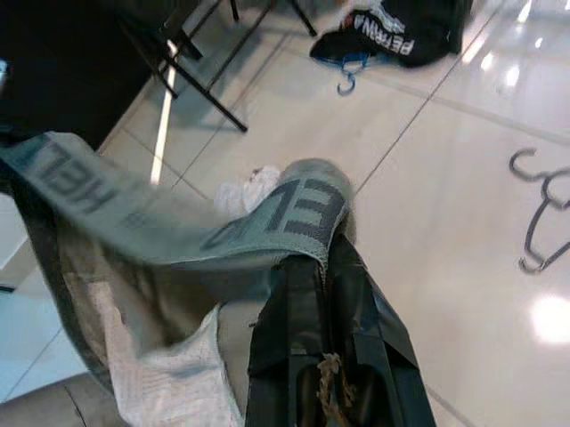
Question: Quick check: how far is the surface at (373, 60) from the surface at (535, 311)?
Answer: 72.8 centimetres

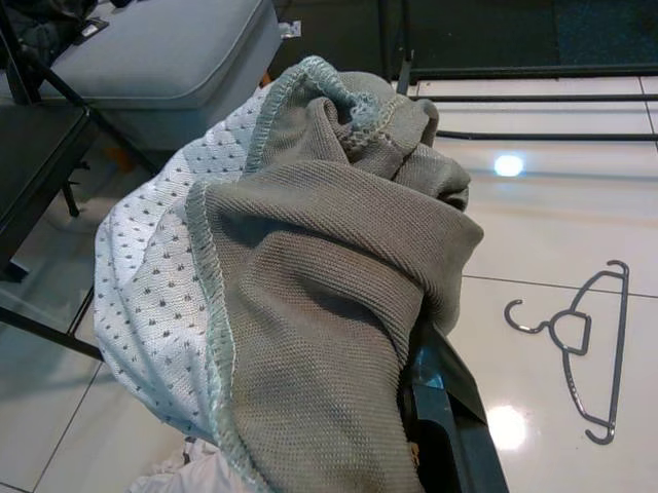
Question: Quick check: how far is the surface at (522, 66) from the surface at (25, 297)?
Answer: 135.0 centimetres

